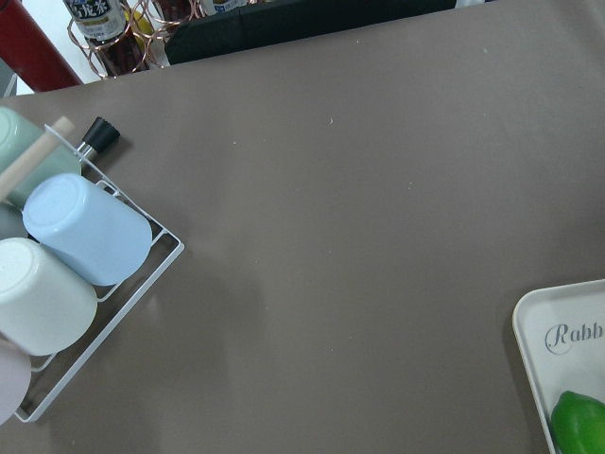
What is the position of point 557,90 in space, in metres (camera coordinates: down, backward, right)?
(-0.167, -0.525, 0.305)

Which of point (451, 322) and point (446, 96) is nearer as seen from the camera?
point (451, 322)

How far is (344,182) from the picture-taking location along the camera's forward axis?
0.500m

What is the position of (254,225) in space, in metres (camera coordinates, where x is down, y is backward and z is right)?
(-0.004, -0.488, -0.053)

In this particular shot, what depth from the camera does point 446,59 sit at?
55.1 cm

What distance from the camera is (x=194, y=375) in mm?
435

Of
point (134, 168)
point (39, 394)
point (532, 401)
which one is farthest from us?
point (134, 168)

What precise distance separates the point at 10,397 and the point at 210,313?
0.592ft

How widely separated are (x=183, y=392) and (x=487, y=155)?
413mm

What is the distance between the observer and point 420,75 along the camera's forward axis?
0.545 metres

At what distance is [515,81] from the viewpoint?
533mm

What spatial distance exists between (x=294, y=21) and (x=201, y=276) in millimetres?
338

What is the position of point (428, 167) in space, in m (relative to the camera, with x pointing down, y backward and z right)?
(-0.070, -0.499, 0.143)

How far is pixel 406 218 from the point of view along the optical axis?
479mm

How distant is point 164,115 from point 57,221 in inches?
9.93

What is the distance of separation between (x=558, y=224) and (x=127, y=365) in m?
0.471

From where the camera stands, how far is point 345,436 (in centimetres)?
40.7

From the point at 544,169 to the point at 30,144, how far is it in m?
0.525

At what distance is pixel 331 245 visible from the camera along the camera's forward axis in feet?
1.555

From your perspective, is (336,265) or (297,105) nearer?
(336,265)

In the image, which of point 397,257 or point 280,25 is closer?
point 397,257

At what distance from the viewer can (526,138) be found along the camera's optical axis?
1.658 feet

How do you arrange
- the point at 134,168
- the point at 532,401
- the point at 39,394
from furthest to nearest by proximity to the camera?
the point at 134,168 > the point at 39,394 > the point at 532,401
